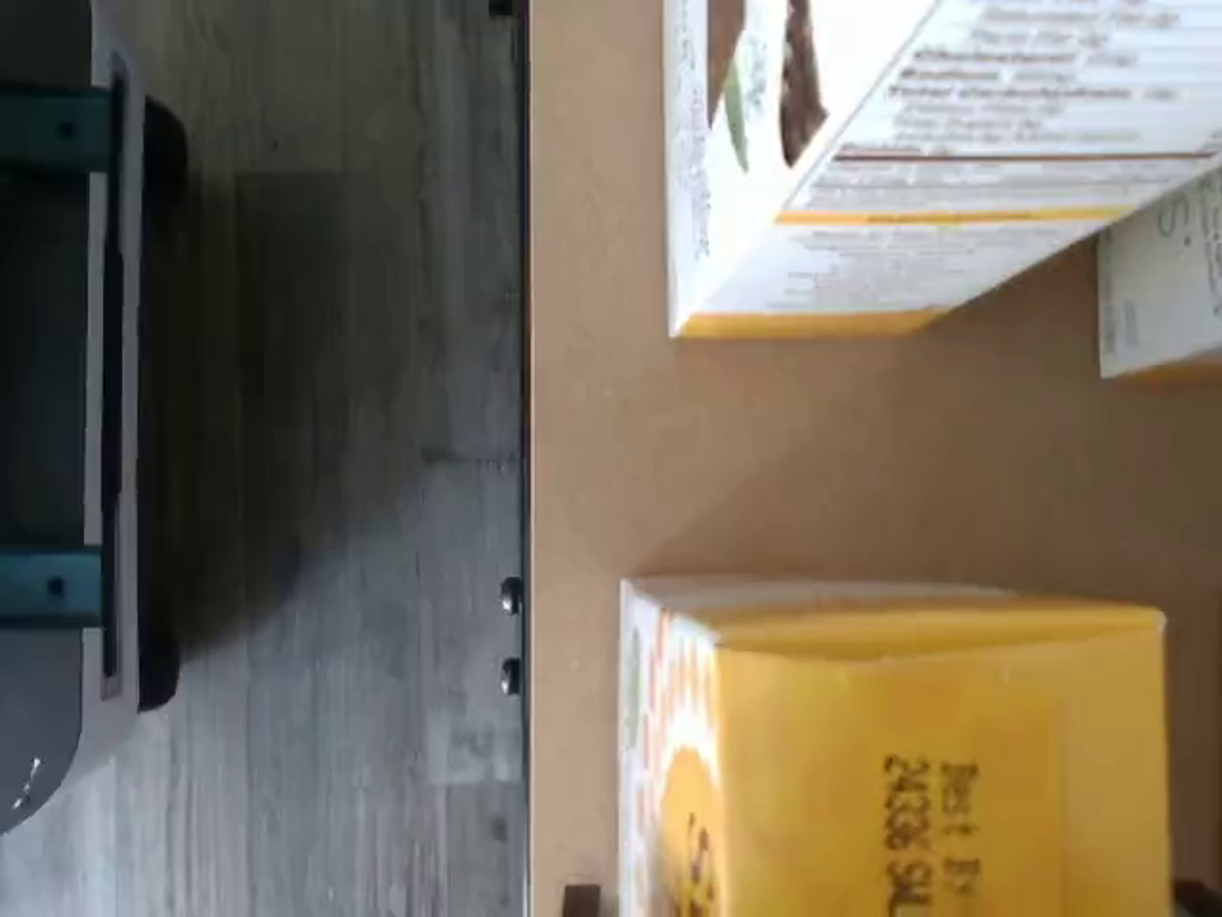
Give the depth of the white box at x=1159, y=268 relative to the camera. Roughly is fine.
22 centimetres.
